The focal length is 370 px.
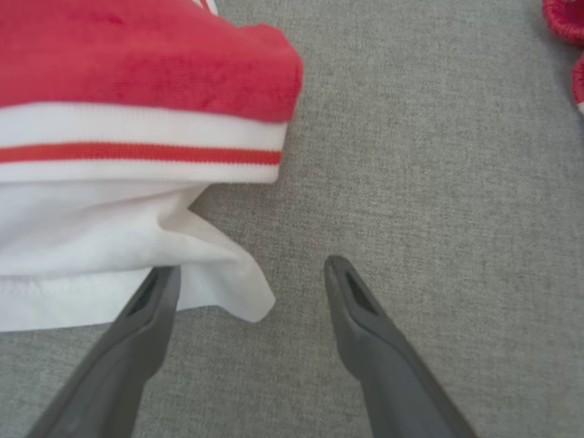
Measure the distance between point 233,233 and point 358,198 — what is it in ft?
0.143

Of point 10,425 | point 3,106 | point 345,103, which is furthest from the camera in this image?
point 345,103

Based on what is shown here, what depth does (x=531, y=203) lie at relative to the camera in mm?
129

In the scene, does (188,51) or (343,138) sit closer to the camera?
(188,51)

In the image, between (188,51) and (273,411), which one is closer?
(188,51)

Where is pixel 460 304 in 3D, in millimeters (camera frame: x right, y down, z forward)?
(52, 27, 116)

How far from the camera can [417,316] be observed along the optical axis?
11.4 centimetres

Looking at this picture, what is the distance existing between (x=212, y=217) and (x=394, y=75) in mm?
89

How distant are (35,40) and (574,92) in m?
0.177

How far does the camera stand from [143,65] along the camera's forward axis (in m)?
0.075

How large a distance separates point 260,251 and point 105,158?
55 mm

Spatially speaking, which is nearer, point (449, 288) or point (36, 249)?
point (36, 249)

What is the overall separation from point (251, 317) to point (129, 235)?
0.139 ft

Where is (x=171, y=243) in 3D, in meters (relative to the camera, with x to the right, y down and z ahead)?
(-0.029, 0.006, 0.086)

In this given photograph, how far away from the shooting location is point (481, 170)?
0.431ft

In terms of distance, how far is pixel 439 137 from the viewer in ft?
0.442

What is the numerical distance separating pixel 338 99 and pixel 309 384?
9.9 centimetres

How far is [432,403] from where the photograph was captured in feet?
0.212

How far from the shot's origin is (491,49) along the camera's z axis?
153 millimetres

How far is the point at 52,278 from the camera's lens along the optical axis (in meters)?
0.100

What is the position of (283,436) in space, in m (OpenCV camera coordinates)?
(-0.003, 0.063, 0.102)

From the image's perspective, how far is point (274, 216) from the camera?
0.121m

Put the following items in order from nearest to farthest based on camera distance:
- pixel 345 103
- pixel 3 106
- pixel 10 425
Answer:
pixel 3 106 < pixel 10 425 < pixel 345 103
